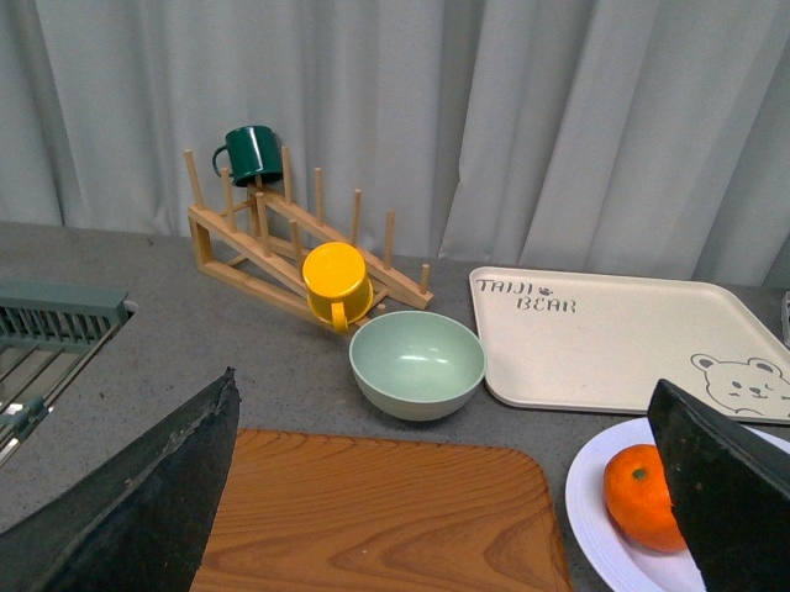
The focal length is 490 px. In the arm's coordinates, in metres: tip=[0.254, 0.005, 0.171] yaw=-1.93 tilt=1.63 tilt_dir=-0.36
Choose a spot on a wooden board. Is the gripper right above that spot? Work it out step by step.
Wooden board: pixel (372, 511)
Going straight down, the gripper lands: below the image
Error right in the image ~ -0.019 m
Error up in the image ~ 0.194 m
Image right, in the arm's axes = (cos(yaw), sin(yaw)) = (cos(-1.93), sin(-1.93)) = (-0.352, -0.936)
Image up, in the arm's axes = (-sin(yaw), cos(yaw)) = (0.936, -0.352)
Move = error right * image right + error up * image up = -0.019 * (-0.352, -0.936) + 0.194 * (0.936, -0.352) = (0.188, -0.051) m
Target = tip + move = (0.254, 0.005) + (0.188, -0.051) = (0.442, -0.046) m
Length of the move = sqrt(0.188**2 + (-0.051)**2) = 0.195 m
Lined up (within 0.02 m)? 0.195 >= 0.02, so no
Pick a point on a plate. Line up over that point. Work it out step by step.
Plate: pixel (599, 524)
Going straight down, the gripper lands: below the image
Error right in the image ~ 0.157 m
Error up in the image ~ 0.179 m
Image right, in the arm's axes = (cos(yaw), sin(yaw)) = (cos(-1.93), sin(-1.93)) = (-0.352, -0.936)
Image up, in the arm's axes = (-sin(yaw), cos(yaw)) = (0.936, -0.352)
Move = error right * image right + error up * image up = 0.157 * (-0.352, -0.936) + 0.179 * (0.936, -0.352) = (0.112, -0.210) m
Target = tip + move = (0.254, 0.005) + (0.112, -0.210) = (0.366, -0.205) m
Length of the move = sqrt(0.112**2 + (-0.210)**2) = 0.238 m
Lined up already (within 0.02 m)? 0.238 >= 0.02, so no
